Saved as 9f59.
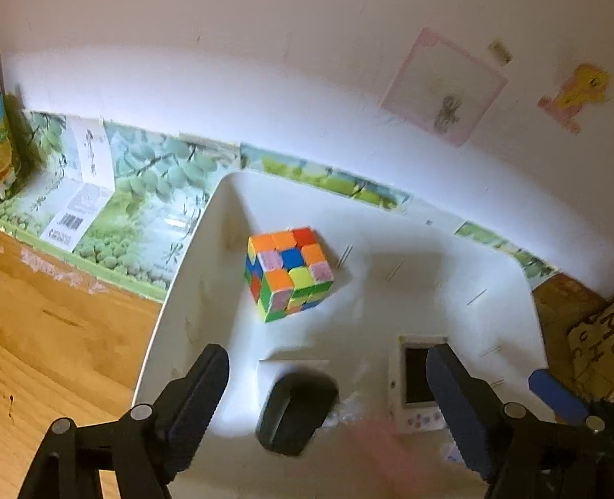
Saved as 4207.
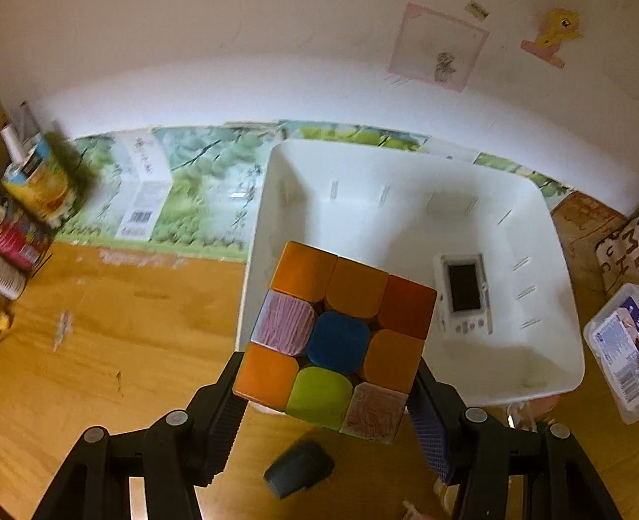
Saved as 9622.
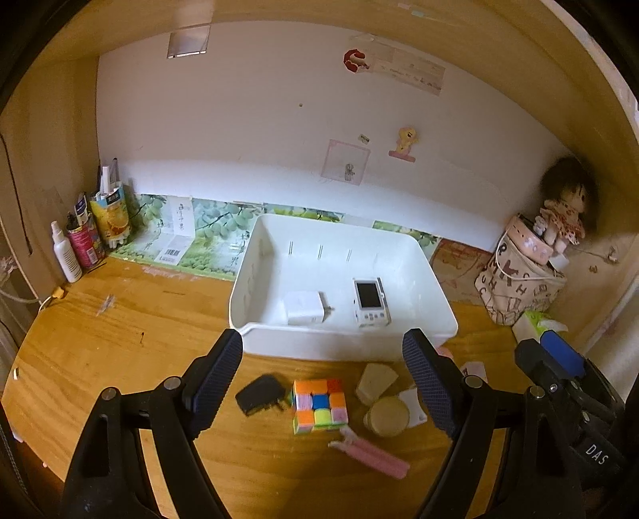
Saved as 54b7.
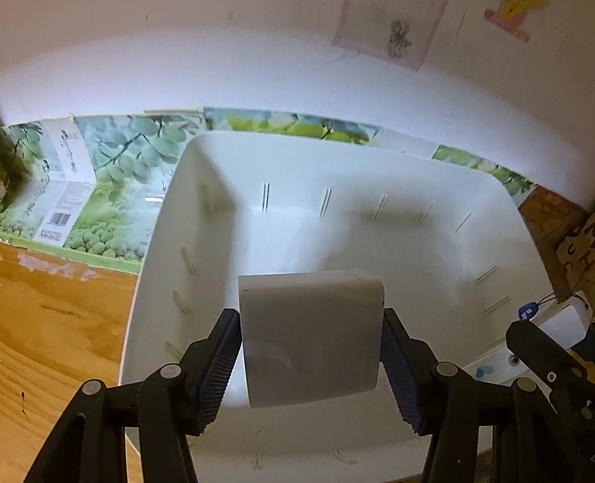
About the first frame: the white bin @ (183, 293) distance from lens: 7.4 inches
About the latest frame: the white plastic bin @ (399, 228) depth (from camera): 11.5 inches
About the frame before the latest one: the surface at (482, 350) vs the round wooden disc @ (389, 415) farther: The surface at (482, 350)
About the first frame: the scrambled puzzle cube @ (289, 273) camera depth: 9.0 inches
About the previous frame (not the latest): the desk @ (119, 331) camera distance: 11.1 inches
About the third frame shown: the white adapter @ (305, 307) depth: 13.9 inches
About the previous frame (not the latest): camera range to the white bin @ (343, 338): 10.9 inches
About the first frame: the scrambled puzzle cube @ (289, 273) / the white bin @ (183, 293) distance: 3.1 inches
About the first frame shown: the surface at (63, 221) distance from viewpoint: 10.5 inches
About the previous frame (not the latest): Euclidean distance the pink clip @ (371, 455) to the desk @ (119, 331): 15.5 inches
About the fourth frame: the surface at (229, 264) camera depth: 9.5 inches
